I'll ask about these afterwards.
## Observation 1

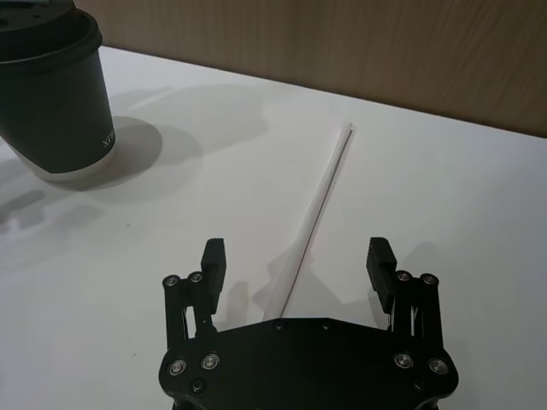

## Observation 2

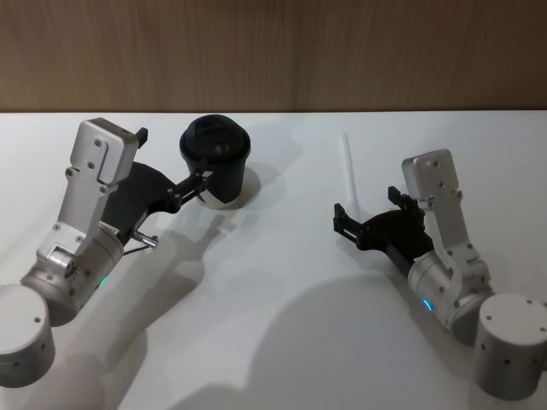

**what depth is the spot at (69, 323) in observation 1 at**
Looks like 181mm.

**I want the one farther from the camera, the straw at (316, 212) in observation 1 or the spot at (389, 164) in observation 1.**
The more distant is the spot at (389, 164) in observation 1.

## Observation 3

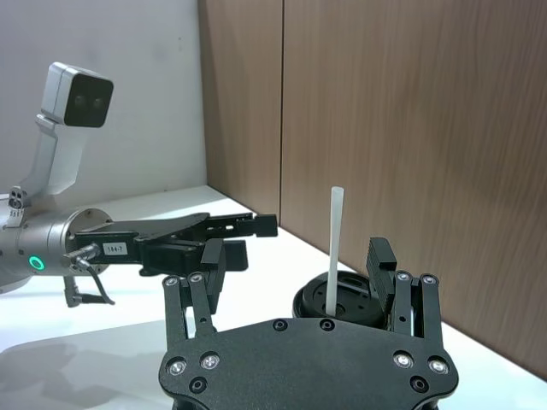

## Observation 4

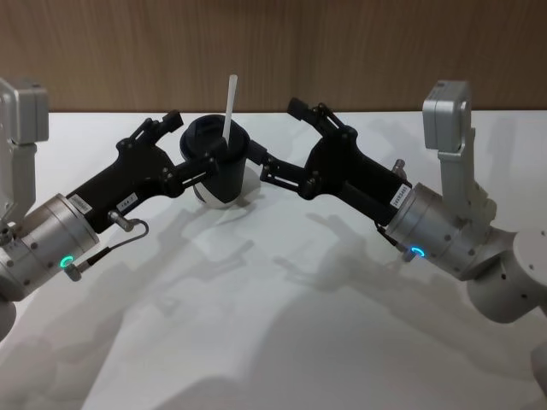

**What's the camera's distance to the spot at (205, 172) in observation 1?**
Its depth is about 268mm.

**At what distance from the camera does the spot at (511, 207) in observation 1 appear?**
Somewhere near 264mm.

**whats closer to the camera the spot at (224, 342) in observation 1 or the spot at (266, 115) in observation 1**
Closer: the spot at (224, 342) in observation 1

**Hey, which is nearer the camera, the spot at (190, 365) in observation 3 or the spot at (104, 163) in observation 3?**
The spot at (190, 365) in observation 3.

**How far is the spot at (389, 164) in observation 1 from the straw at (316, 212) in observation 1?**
Looks like 88mm.

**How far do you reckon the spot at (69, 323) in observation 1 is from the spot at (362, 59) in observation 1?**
About 314mm apart.

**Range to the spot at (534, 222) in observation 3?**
323mm, roughly.

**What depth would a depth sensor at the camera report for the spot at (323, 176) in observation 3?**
566mm from the camera.

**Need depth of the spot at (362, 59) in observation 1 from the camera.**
Approximately 318mm.

